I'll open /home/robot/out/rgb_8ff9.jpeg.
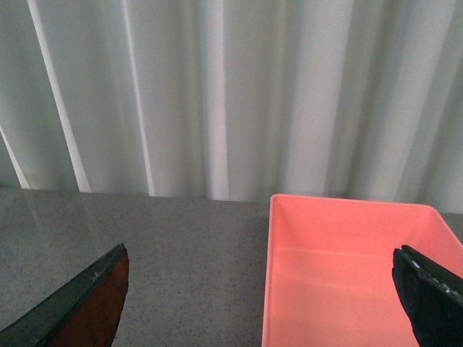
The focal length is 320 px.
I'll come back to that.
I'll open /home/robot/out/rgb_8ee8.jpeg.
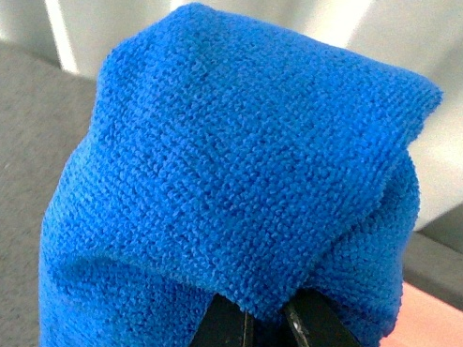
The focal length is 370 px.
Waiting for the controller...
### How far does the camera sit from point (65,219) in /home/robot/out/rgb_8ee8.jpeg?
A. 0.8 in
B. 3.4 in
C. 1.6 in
B

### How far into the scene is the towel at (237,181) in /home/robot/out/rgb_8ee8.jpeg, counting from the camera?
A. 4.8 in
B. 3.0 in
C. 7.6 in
B

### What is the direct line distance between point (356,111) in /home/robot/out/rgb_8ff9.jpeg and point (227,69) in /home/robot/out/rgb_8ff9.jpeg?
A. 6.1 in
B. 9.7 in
B

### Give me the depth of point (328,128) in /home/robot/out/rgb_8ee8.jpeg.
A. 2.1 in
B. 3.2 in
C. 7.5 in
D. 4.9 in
B

